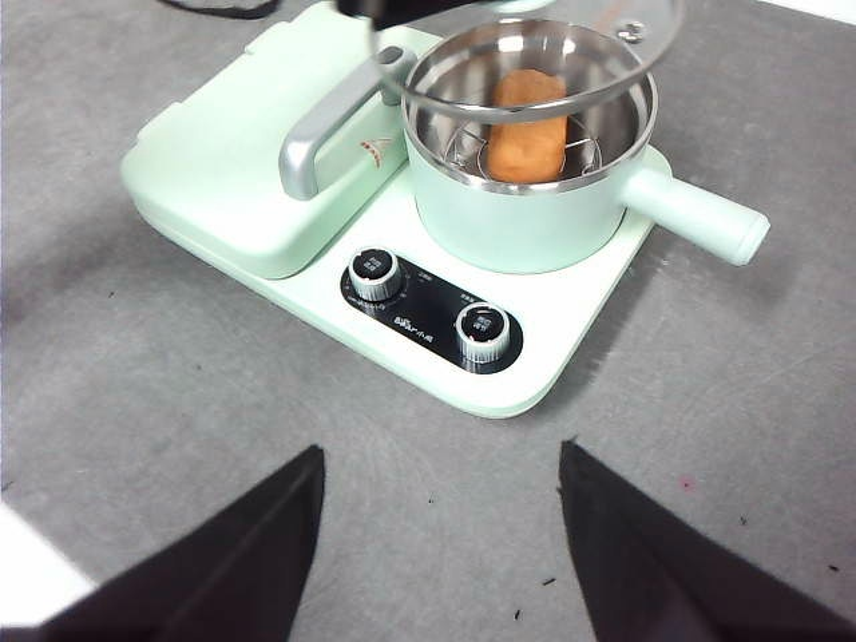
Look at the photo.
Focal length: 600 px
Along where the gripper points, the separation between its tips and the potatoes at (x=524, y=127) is 28.0 cm.
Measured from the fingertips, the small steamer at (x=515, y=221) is 25.9 cm away.
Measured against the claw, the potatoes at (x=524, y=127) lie right.
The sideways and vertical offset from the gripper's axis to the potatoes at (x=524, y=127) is 5.2 cm to the right and 4.8 cm up.
